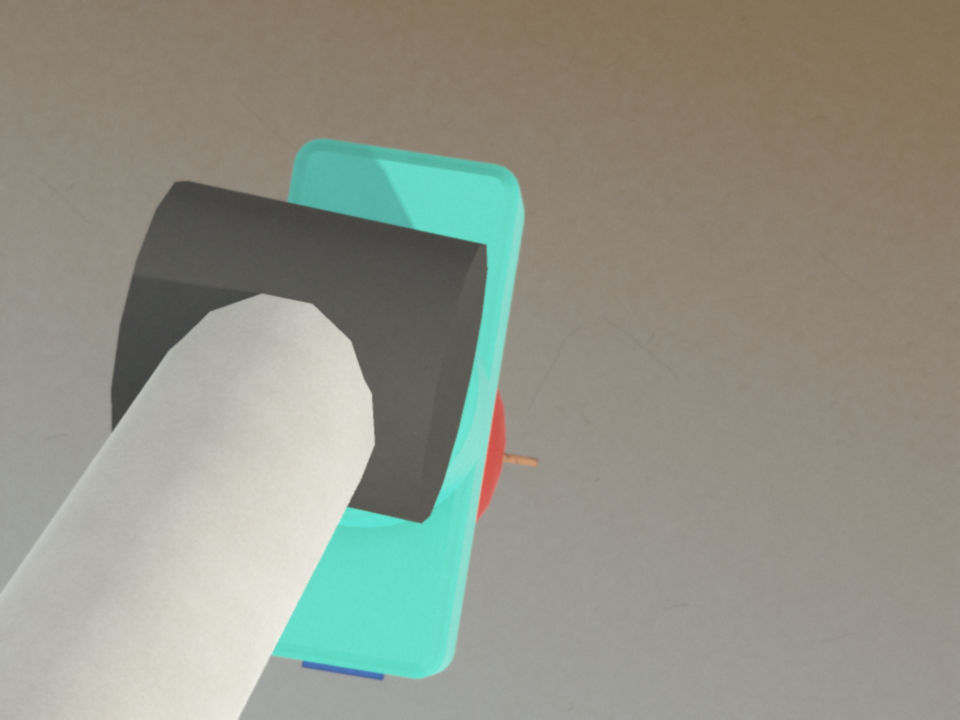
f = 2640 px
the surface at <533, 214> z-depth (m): 1.22
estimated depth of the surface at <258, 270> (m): 0.48
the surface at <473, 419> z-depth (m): 0.57
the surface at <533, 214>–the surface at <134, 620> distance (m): 0.85
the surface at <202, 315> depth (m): 0.47
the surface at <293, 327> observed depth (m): 0.46
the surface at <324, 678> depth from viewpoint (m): 1.08
